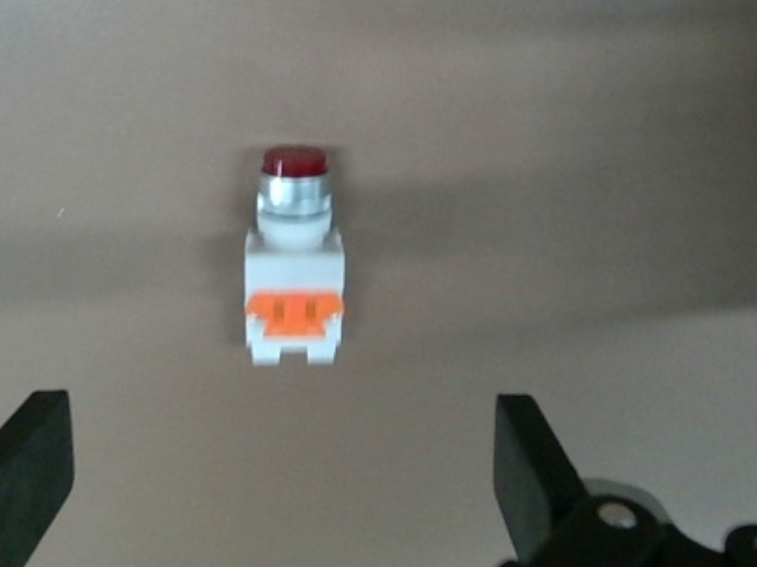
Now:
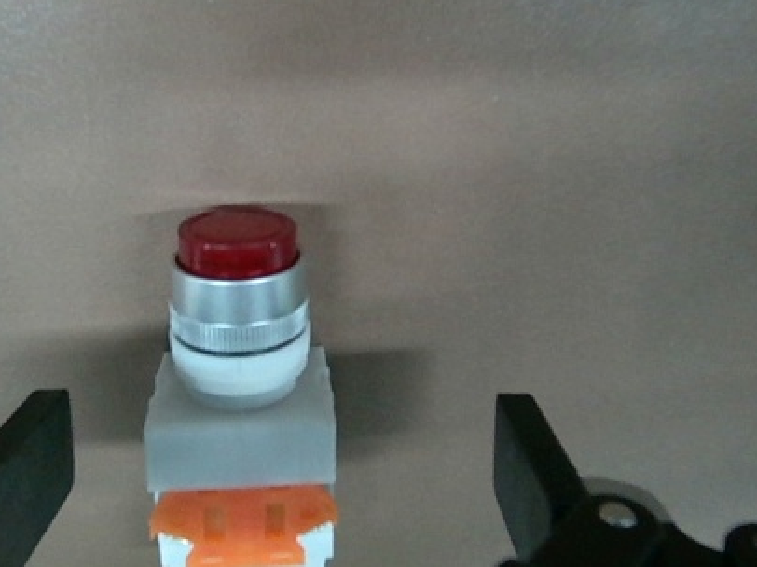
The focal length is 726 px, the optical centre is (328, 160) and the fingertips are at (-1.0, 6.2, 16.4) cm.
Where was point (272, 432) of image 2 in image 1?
[309, 264]
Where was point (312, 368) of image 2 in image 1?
[331, 232]
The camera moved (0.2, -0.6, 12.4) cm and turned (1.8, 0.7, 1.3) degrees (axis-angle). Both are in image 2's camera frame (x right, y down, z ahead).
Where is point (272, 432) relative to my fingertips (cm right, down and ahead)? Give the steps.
Same point in image 1: (309, 264)
Lens distortion: small
Without the rotation = (309, 264) rotated by (-1.8, -0.7, -1.3) degrees = (303, 288)
Shift in y = 288 - 432 = -144 px
Pixels from centre = 288 - 160 = 128 px
Depth = (focal length · move down - pixels from centre · move ahead) / shift = (726 · (-0.6) - 128 · 12.4) / (-144) = (-435.6 - 1587.2) / (-144) = -2022.8 / (-144) = 14.0 cm
Right of the camera = (x - centre x) · depth / focal length = (272 - 328) · 14.0 / 726 = -1.1 cm
Down from the camera = (y - centre y) · depth / focal length = (432 - 160) · 14.0 / 726 = 5.2 cm
Offset = (right, down, depth) - fingertips = (-1.1, 5.2, 14.0) - (-1.0, 6.2, 16.4) = (-0.1, -1.0, -2.4) cm
Between the fingers? maybe
